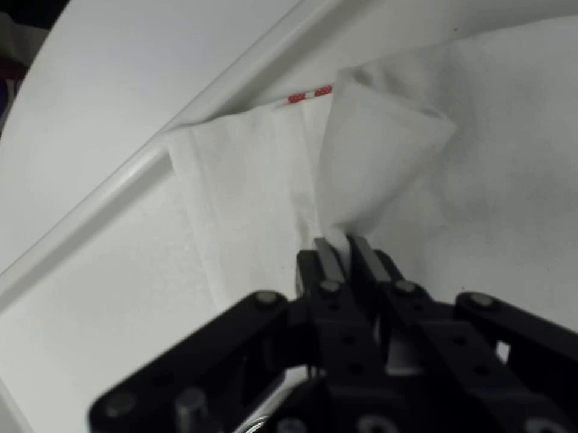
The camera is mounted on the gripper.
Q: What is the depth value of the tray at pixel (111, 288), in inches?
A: Around 12.7 inches.
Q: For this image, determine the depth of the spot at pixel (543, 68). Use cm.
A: The depth is 20.3 centimetres.
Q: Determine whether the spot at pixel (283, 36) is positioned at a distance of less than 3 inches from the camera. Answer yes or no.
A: no
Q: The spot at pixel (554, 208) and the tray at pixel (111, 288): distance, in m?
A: roughly 0.283 metres
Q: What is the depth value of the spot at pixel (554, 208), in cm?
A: 21.1 centimetres or so.
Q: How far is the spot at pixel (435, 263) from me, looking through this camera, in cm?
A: About 23.1 centimetres.
